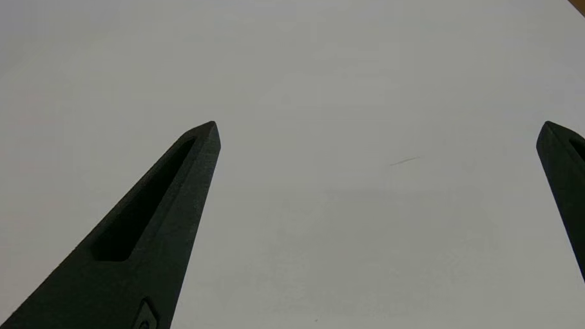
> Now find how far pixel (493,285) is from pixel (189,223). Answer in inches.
8.4
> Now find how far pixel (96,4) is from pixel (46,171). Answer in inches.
11.4
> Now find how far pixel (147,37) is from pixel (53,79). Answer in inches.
4.1
